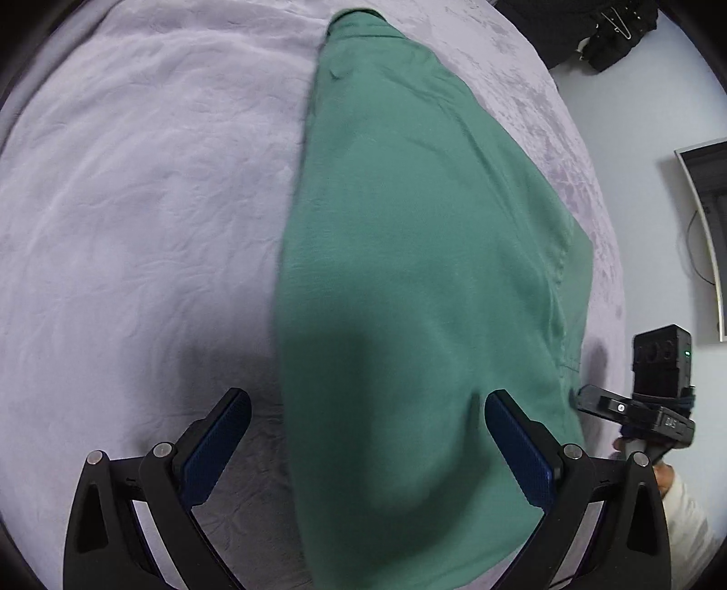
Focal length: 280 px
Which is at less depth: the lilac bed cover located at (136, 204) or pixel (511, 242)? Reply in plain English. -> Going with the lilac bed cover located at (136, 204).
Which of these two is further from the camera: pixel (470, 403), pixel (504, 258)? Reply in plain English. -> Pixel (504, 258), I'd say.
depth of the green folded garment located at (409, 226)
Reply in plain English. -> The camera is 14.0 centimetres from the green folded garment located at (409, 226).
What's the distance to pixel (445, 122) from the camera position? Reply in plain English. -> Estimated at 16.2 centimetres.
What's the distance to pixel (156, 359) from the camera position? Reply in plain English. -> I'd estimate 9.5 centimetres.
Tell me if pixel (336, 298) is nearer to the camera than 19 centimetres. Return a boolean. -> true
